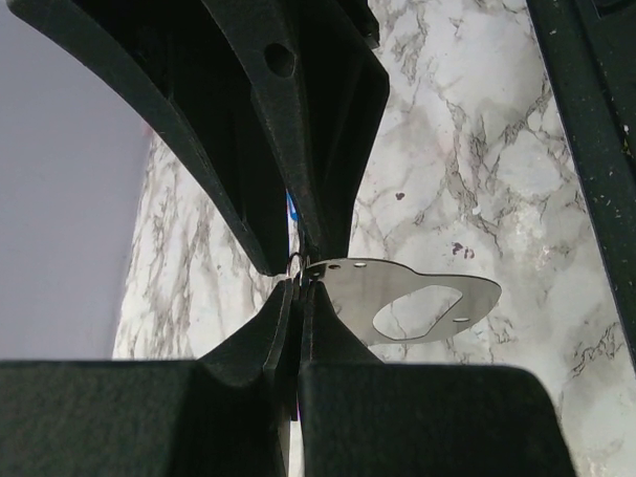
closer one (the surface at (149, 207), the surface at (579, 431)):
The surface at (579, 431).
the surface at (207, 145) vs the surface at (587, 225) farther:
The surface at (587, 225).
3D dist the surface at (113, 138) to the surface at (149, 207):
0.17 m.
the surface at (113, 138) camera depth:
0.81 m.
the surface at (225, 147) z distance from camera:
0.15 m.
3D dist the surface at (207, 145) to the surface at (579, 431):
0.26 m.
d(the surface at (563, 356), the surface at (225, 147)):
0.24 m.
